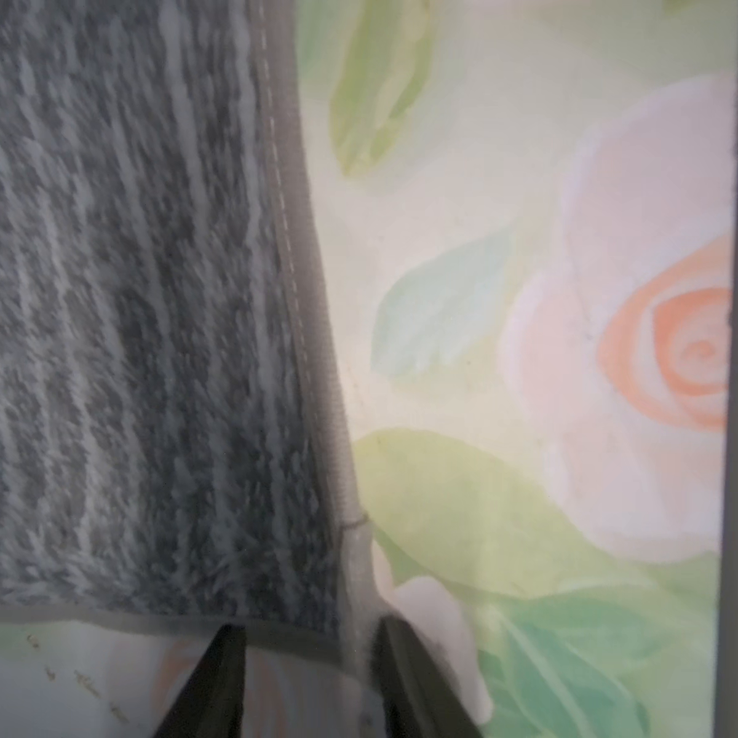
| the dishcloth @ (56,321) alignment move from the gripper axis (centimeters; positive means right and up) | (-5.8, 5.8) |
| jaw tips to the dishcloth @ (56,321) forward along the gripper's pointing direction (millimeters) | 25 |
